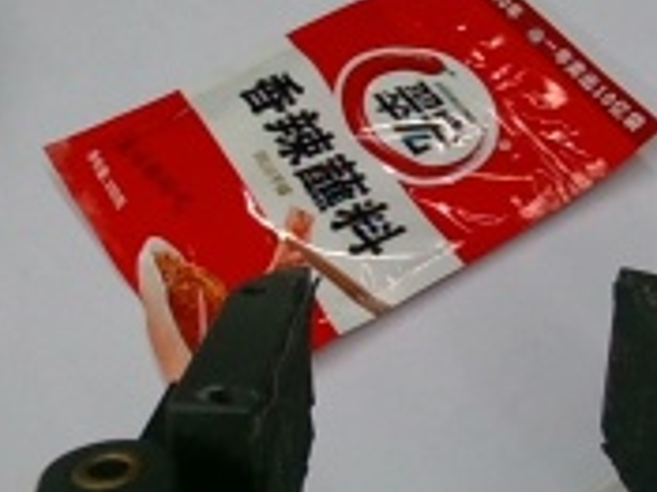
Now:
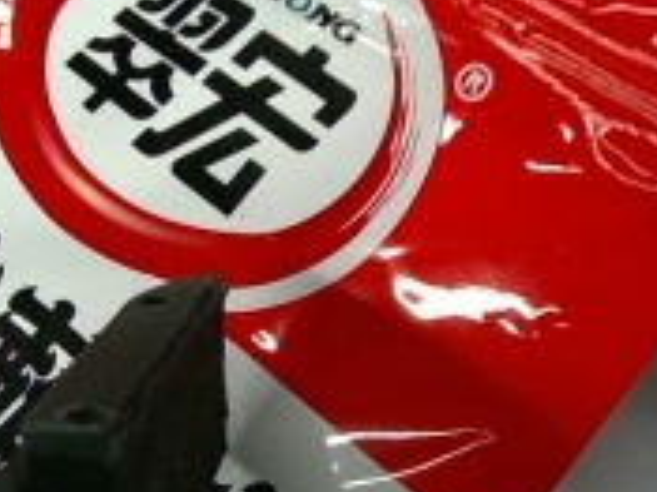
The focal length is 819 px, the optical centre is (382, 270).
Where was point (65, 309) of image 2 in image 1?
[352, 163]
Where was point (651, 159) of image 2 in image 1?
[550, 182]
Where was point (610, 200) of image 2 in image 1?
[534, 190]
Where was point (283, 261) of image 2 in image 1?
[426, 174]
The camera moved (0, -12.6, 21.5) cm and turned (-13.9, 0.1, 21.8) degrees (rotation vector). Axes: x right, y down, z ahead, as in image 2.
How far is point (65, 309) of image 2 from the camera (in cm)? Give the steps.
Same point in image 1: (352, 163)
Lens distortion: small
With the camera's turn undone = (352, 163) rotated by (13.9, -0.1, -21.8) degrees = (270, -24)
Parallax in y = -24 − 309 = -333 px
Pixels from centre = -24 − 270 = -294 px
Depth = (focal length × move down − pixels from centre × move ahead) ÷ parallax = (819 × (-12.6) − (-294) × 21.5) ÷ (-333) = (-10319.4 − (-6321)) ÷ (-333) = -3998.4 ÷ (-333) = 12.0 cm
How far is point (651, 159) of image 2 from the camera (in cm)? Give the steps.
Same point in image 1: (550, 182)
Lens distortion: small
With the camera's turn undone = (550, 182) rotated by (13.9, -0.1, -21.8) degrees = (473, -85)
Parallax in y = -85 − 159 = -244 px
Pixels from centre = -85 − 270 = -355 px
Depth = (focal length × move down − pixels from centre × move ahead) ÷ parallax = (819 × (-12.6) − (-355) × 21.5) ÷ (-244) = (-10319.4 − (-7632.5)) ÷ (-244) = -2686.9 ÷ (-244) = 11.0 cm
